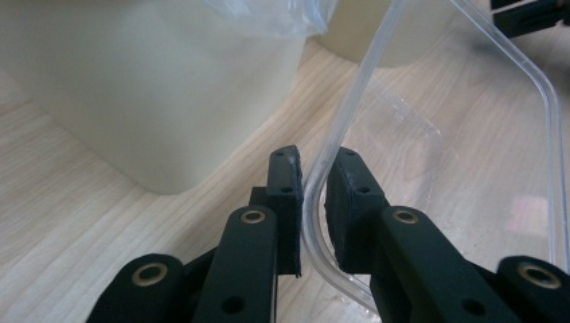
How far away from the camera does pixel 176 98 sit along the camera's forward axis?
0.11 meters

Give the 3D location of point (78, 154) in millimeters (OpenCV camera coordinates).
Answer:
(-127, -5, 178)

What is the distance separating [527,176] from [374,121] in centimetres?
12.0

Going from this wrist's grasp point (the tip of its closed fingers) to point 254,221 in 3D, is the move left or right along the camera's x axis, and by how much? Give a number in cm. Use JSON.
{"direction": "left", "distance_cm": 1.7}

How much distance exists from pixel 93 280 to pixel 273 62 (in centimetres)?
14.7

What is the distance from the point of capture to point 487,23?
12.10 inches

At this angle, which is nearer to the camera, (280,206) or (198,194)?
(280,206)

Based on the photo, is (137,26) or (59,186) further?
(59,186)

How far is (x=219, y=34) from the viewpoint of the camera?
0.344 ft

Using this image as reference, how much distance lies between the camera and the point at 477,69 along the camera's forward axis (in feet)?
0.89

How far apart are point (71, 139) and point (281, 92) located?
138 millimetres

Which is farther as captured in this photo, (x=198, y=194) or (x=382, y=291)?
(x=198, y=194)

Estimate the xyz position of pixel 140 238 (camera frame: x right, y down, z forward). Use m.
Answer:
(-0.079, 0.042, 0.159)

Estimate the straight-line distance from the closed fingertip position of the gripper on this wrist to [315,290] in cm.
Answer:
7.6

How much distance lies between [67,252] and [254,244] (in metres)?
0.14

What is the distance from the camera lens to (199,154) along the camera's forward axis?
6.07 inches

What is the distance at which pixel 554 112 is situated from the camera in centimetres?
25.3

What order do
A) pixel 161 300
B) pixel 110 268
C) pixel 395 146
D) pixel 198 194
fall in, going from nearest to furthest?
pixel 161 300
pixel 110 268
pixel 198 194
pixel 395 146

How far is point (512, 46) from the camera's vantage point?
294 mm

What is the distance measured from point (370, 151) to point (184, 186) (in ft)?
0.42

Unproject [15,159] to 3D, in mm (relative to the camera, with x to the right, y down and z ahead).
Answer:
(-159, -1, 171)

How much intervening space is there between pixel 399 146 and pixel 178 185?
0.15 m

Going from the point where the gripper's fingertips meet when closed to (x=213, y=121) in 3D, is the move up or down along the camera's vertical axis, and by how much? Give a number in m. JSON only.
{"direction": "up", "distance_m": 0.027}

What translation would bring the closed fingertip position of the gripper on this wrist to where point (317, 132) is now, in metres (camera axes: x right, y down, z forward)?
(0.014, -0.028, 0.096)

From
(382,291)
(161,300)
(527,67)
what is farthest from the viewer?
(527,67)

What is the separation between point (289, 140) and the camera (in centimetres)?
20.3

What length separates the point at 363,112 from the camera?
0.737 ft
